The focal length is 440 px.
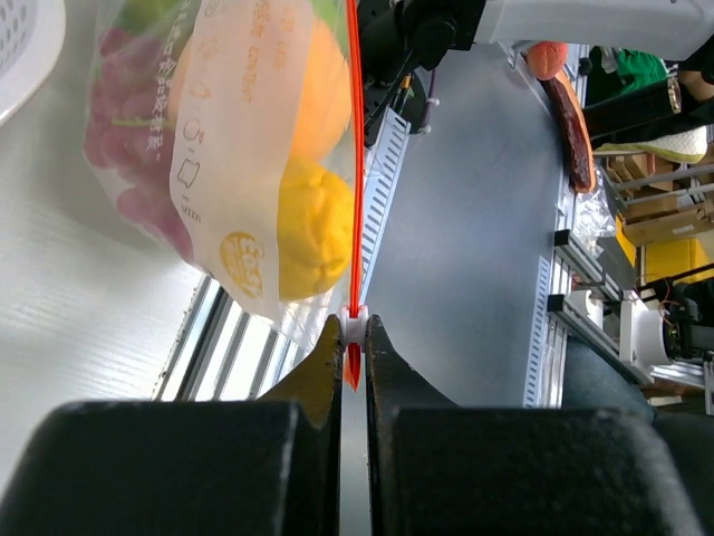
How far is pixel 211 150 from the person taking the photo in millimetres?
177

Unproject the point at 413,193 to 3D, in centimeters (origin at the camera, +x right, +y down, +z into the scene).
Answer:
(6.1, -9.0, 50.7)

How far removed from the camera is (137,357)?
293 millimetres

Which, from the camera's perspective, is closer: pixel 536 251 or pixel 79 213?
pixel 79 213

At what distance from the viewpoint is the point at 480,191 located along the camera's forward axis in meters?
0.606

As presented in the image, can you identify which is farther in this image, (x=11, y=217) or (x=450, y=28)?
(x=450, y=28)

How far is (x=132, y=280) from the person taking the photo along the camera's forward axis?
0.295 m

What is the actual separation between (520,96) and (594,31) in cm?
36.0

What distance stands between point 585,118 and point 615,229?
388mm

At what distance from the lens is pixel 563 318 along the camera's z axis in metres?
0.717

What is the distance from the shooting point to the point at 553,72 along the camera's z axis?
2.473 ft

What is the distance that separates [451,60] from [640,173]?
3.632 m

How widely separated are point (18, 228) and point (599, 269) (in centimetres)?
85.9

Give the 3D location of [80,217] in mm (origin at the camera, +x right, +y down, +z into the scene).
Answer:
(-181, -35, 279)

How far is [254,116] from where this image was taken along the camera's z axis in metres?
0.170

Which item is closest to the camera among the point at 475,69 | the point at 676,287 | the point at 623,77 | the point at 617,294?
the point at 475,69

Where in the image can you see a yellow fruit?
(316,229)

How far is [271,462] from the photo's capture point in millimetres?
33
